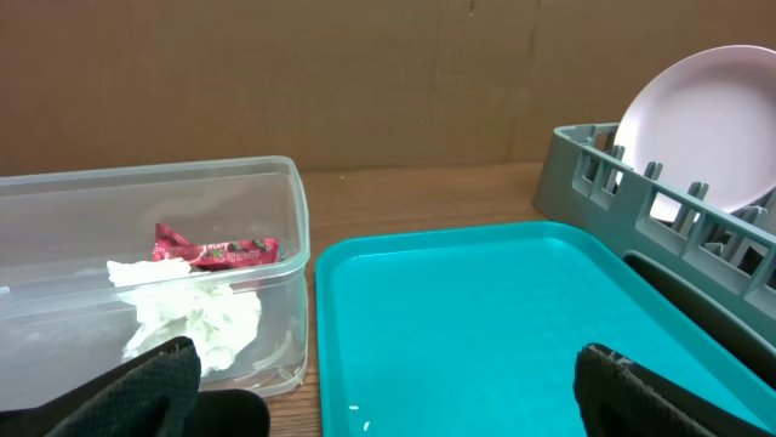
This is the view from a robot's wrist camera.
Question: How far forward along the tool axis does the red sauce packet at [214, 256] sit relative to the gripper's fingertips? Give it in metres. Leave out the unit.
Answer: 0.223

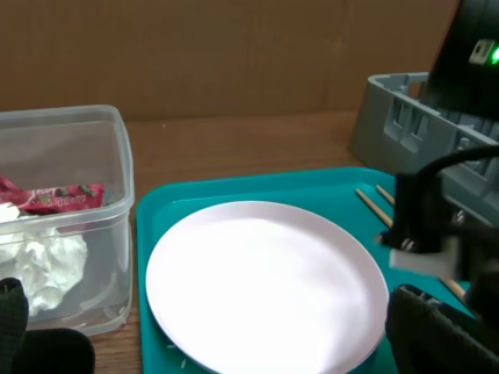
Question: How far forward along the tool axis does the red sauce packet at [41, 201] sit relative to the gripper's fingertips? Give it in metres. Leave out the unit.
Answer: 0.221

